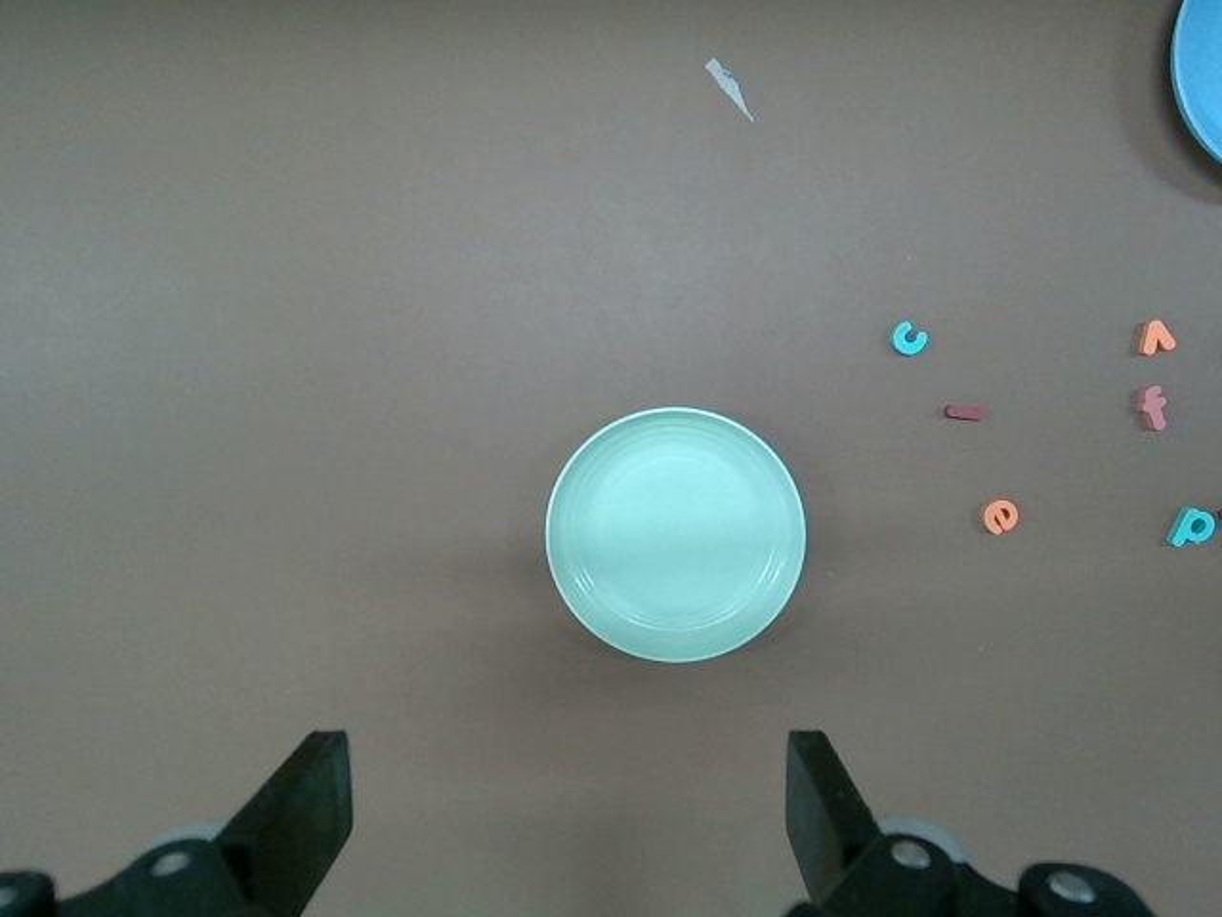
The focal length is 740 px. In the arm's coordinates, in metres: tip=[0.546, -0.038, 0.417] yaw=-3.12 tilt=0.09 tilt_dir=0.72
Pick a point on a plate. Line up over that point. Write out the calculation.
Plate: pixel (676, 524)
Where the gripper would land: (641, 468)
Error right in the picture ≈ 0.027 m
Error up in the picture ≈ -0.044 m
Picture right, in the arm's axes = (cos(yaw), sin(yaw)) = (cos(-3.12), sin(-3.12)) = (-1.000, -0.022)
Picture up, in the arm's axes = (-sin(yaw), cos(yaw)) = (0.022, -1.000)
Move = error right × picture right + error up × picture up = 0.027 × (-1.000, -0.022) + (-0.044) × (0.022, -1.000) = (-0.028, 0.043) m
New position = tip + move = (0.546, -0.038) + (-0.028, 0.043) = (0.518, 0.005) m
Distance to move = √((-0.028)² + 0.043²) = 0.051 m
Lined up before the move (within 0.02 m)? 0.051 ≥ 0.02, so no
